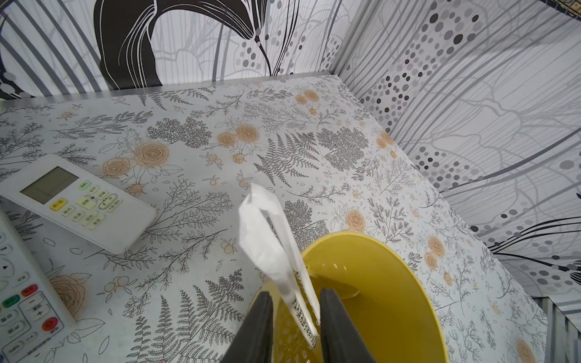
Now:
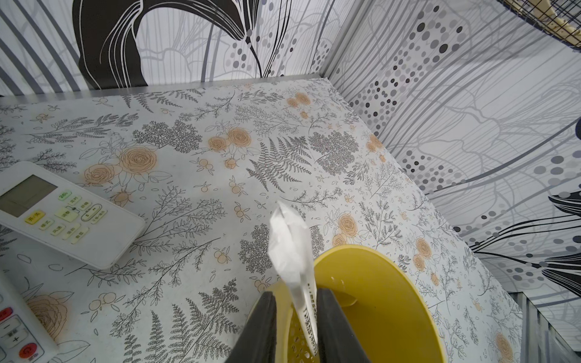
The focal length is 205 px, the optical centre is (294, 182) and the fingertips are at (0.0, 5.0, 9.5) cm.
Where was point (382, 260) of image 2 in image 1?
[384, 250]
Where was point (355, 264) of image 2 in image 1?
[354, 252]
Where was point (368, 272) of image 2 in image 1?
[368, 261]
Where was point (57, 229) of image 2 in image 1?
[77, 215]
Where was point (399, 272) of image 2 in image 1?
[405, 267]
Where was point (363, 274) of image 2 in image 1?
[365, 263]
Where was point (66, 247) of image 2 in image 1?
[85, 232]
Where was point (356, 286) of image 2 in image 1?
[356, 275]
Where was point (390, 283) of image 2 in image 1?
[392, 273]
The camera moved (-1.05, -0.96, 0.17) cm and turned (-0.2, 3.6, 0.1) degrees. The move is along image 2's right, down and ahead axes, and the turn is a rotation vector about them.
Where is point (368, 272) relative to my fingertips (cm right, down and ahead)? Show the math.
Same point in image 1: (368, 261)
Lens distortion: small
Without the rotation = (368, 261) rotated by (0.2, -3.6, -0.1) degrees = (354, 258)
Shift in x = 354 − 368 = -14 px
Pixels from centre = 354 − 294 = 60 px
Depth = (focal length × move right − pixels from centre × move ahead) / shift = (205 × (-1.05) − 60 × 0.17) / (-14) = (-215.25 − 10.2) / (-14) = -225.45 / (-14) = 16.1 cm
Right of the camera ≈ 5.8 cm
Down from the camera ≈ 6.6 cm
From the fingertips = (right, down, depth) − fingertips = (5.8, 6.6, 16.1) − (0.0, 5.0, 9.5) = (5.8, 1.6, 6.6) cm
Is that point where the fingertips would close? no
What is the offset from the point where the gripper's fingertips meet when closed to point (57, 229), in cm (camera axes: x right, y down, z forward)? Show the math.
Same point in image 1: (77, 215)
Lens distortion: small, but non-square pixels can throw off triangulation
Estimated depth ≈ 18.9 cm
Right of the camera ≈ -21.9 cm
Down from the camera ≈ 4.0 cm
From the fingertips = (right, down, depth) − fingertips = (-21.9, 4.0, 18.9) − (0.0, 5.0, 9.5) = (-21.9, -1.0, 9.4) cm
Is that point where the fingertips would close? no
